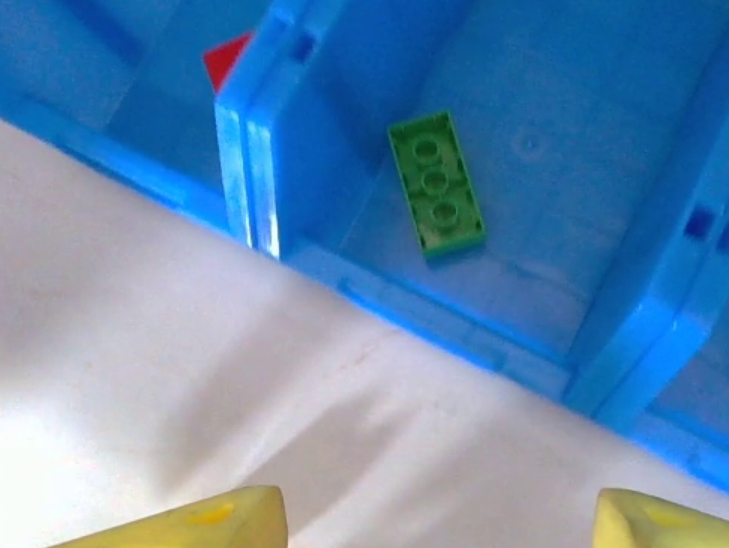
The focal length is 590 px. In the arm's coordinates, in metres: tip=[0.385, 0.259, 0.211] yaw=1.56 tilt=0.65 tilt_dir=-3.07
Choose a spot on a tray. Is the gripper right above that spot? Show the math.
Tray: at (405, 313)
Going straight down, the gripper lands at: (463, 446)
Gap right in the picture ~ -0.022 m
Gap up in the picture ~ 0.056 m
Picture right, in the arm's axes = (cos(yaw), sin(yaw)) = (cos(1.56), sin(1.56)) = (0.011, 1.000)
Picture up, in the arm's axes = (-sin(yaw), cos(yaw)) = (-1.000, 0.011)
Move = gap right * picture right + gap up * picture up = -0.022 * (0.011, 1.000) + 0.056 * (-1.000, 0.011) = (-0.056, -0.021) m
Target = tip + move = (0.385, 0.259) + (-0.056, -0.021) = (0.329, 0.238) m
Length of the move = sqrt((-0.056)**2 + (-0.021)**2) = 0.060 m
Lined up (within 0.02 m)? 0.060 >= 0.02, so no
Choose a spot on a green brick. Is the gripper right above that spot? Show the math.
Green brick: at (435, 185)
Going straight down, the gripper lands at: (463, 446)
Gap right in the picture ~ -0.012 m
Gap up in the picture ~ 0.123 m
Picture right, in the arm's axes = (cos(yaw), sin(yaw)) = (cos(1.56), sin(1.56)) = (0.011, 1.000)
Picture up, in the arm's axes = (-sin(yaw), cos(yaw)) = (-1.000, 0.011)
Move = gap right * picture right + gap up * picture up = -0.012 * (0.011, 1.000) + 0.123 * (-1.000, 0.011) = (-0.123, -0.011) m
Target = tip + move = (0.385, 0.259) + (-0.123, -0.011) = (0.262, 0.248) m
Length of the move = sqrt((-0.123)**2 + (-0.011)**2) = 0.123 m
Lined up (within 0.02 m)? 0.123 >= 0.02, so no
